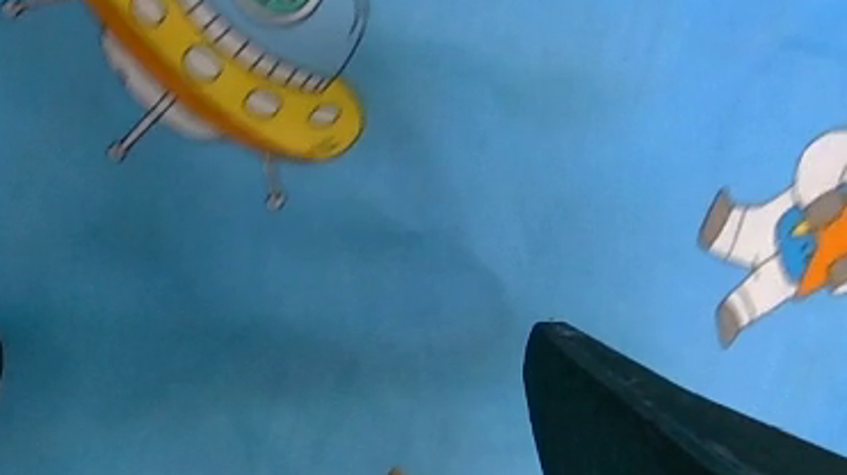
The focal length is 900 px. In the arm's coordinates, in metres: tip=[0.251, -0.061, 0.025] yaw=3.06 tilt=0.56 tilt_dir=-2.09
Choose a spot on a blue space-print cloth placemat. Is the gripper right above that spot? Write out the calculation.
Blue space-print cloth placemat: at (647, 55)
Going straight down, the gripper lands at: (247, 313)
Offset right in the image ≈ 0.072 m
Offset up in the image ≈ 0.043 m
Image right, in the arm's axes = (cos(yaw), sin(yaw)) = (cos(3.06), sin(3.06)) = (-0.997, 0.082)
Image up, in the arm's axes = (-sin(yaw), cos(yaw)) = (-0.082, -0.997)
Move = offset right × image right + offset up × image up = 0.072 × (-0.997, 0.082) + 0.043 × (-0.082, -0.997) = (-0.075, -0.037) m
Goal = tip + move = (0.251, -0.061) + (-0.075, -0.037) = (0.176, -0.098) m
Length of the move = √((-0.075)² + (-0.037)²) = 0.084 m
Lined up (within 0.02 m)? 0.084 ≥ 0.02, so no
